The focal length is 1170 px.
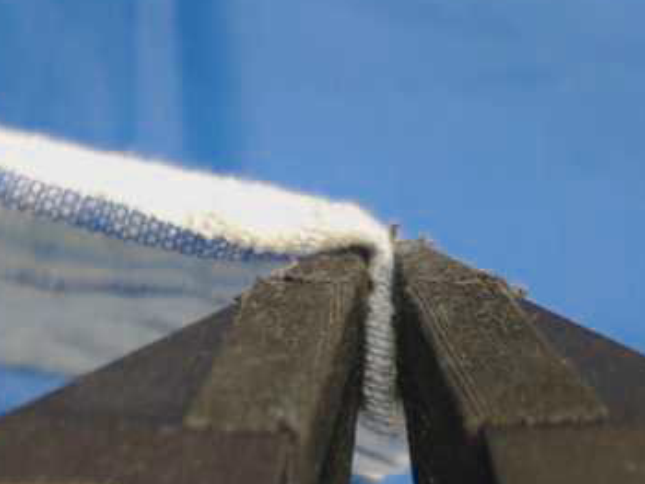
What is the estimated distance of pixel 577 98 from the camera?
35.1 cm

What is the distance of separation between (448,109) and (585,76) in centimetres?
4.5

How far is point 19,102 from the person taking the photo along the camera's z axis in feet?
1.07

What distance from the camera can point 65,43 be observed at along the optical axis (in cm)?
33.4

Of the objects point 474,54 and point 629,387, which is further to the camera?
point 474,54

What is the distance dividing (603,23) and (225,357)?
28.9 centimetres

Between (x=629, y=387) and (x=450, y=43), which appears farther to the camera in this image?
(x=450, y=43)

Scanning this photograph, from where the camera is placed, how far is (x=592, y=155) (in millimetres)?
344

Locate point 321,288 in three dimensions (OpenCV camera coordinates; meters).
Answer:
(0.000, 0.005, 0.123)

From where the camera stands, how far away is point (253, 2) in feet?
1.14

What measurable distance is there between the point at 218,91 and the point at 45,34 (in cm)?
5.2

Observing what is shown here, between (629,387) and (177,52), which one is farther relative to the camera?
(177,52)

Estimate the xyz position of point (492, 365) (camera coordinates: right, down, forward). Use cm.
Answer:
(1.4, 1.0, 9.8)

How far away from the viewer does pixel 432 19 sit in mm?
354

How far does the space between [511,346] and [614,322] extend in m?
0.23

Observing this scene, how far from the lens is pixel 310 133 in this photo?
335 millimetres

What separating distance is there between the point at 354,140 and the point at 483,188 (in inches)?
1.55

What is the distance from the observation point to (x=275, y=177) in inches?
12.95

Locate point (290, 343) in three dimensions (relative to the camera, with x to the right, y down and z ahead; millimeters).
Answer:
(-3, 9, 105)

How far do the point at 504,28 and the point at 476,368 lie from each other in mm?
272

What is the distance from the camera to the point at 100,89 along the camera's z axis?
0.33m
